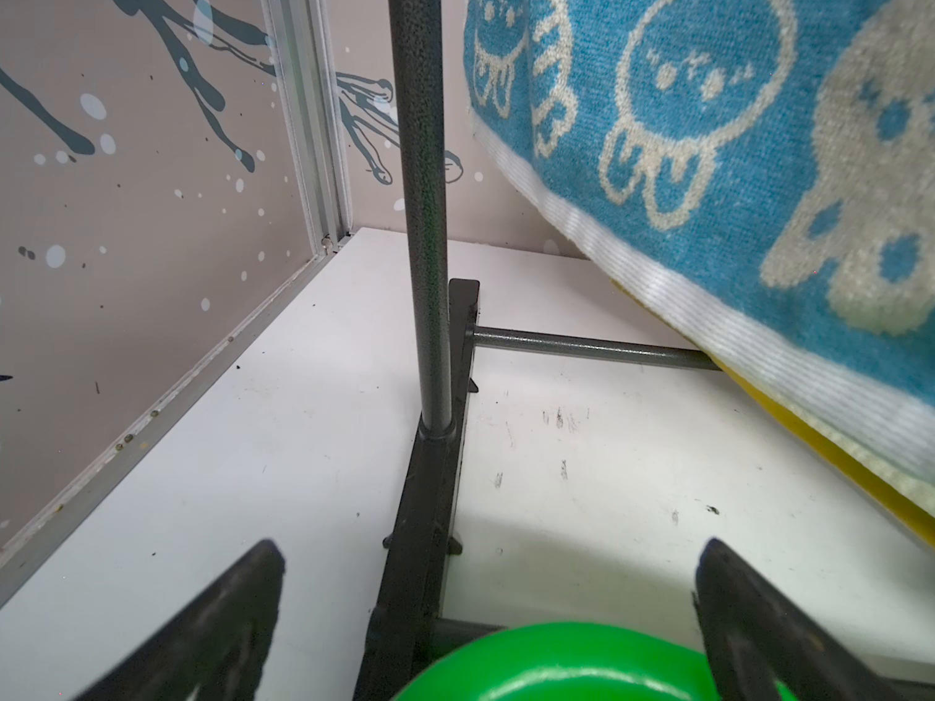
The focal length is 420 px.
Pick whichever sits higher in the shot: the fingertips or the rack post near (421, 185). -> the rack post near (421, 185)
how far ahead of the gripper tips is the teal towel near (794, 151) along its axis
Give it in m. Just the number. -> 0.082
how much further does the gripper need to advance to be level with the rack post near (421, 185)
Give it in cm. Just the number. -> 9.7
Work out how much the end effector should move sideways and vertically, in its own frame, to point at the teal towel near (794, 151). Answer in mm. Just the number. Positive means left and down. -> -100, -73
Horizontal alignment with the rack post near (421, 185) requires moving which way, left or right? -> left
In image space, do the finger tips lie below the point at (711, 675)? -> no
